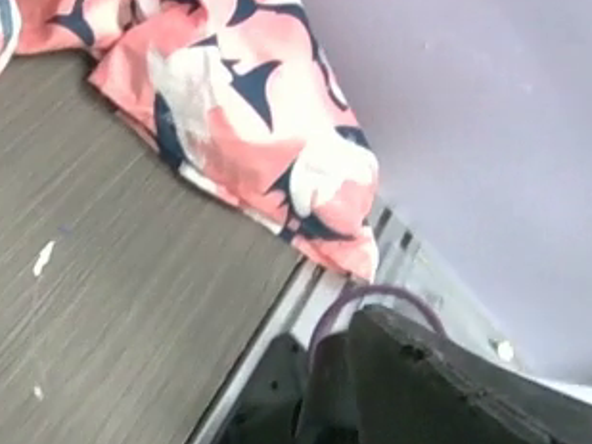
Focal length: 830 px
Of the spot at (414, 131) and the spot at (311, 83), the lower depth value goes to the spot at (311, 83).
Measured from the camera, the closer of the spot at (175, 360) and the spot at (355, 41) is the spot at (175, 360).
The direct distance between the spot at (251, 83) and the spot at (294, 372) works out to 21.6 cm.
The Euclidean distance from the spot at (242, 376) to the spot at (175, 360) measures 6.0 cm.
